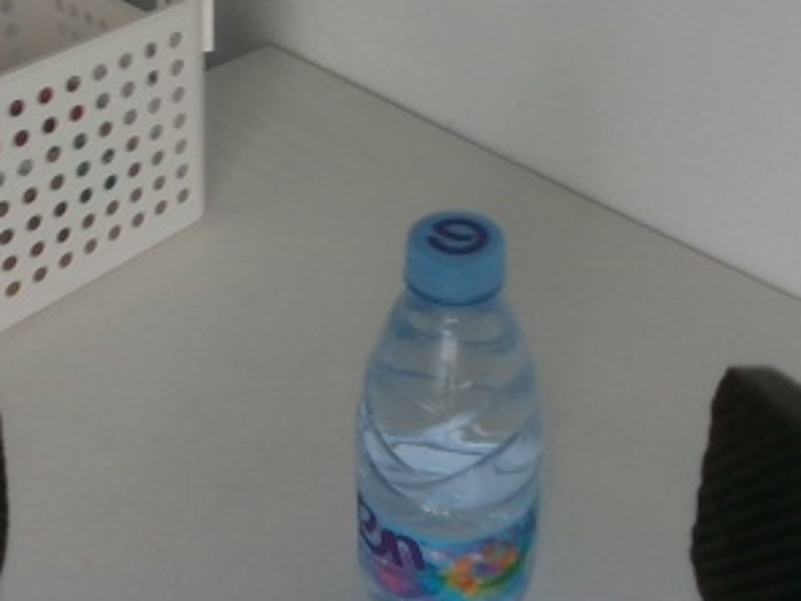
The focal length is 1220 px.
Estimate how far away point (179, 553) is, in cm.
49.8
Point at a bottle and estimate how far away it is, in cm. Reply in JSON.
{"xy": [450, 434], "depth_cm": 38.5}
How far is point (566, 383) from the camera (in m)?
0.568
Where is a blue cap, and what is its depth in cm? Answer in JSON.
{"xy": [450, 239], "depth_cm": 36.8}
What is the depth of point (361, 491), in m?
0.429
